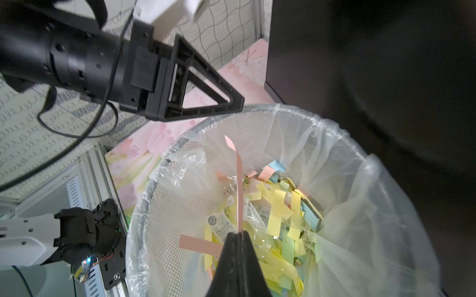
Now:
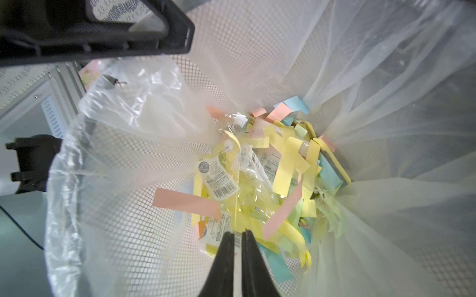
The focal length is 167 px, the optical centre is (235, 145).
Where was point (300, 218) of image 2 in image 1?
[295, 258]
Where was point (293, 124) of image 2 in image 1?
[278, 180]
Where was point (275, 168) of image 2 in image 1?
[268, 216]
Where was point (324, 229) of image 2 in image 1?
[313, 263]
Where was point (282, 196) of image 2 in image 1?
[275, 237]
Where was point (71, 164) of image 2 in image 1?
[144, 209]
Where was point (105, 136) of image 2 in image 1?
[160, 192]
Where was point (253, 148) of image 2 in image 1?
[250, 200]
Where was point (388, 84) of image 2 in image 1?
[314, 151]
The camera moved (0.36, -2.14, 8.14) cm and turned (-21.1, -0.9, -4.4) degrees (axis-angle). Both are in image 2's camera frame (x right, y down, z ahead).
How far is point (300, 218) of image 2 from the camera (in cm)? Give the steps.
Match in image 1: (295, 258)
Lens distortion: small, but non-square pixels can throw off triangulation
Depth by eye ≈ 21.3 cm
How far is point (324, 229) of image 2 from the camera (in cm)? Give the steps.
Match in image 1: (313, 263)
Lens distortion: small, but non-square pixels can throw off triangulation
Depth by eye ≈ 17.4 cm
